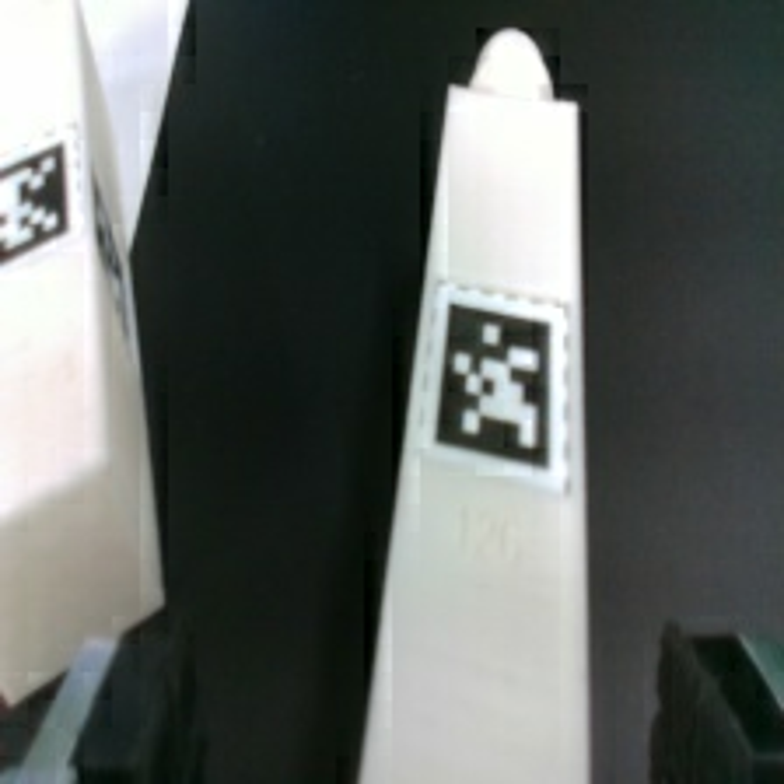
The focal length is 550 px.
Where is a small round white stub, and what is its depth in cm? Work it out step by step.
Location: (509, 64)
Edges: (482, 58), (544, 68)
Size in the image = sqrt((544 - 482)^2 + (68 - 58)^2) = 63 px
Real size ≈ 1.6 cm
Depth = focal length * real size / size in the image = 550 * 1.6 / 63 = 14.0 cm
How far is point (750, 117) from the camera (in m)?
0.179
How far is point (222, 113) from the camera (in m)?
0.184
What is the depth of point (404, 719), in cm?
7.7
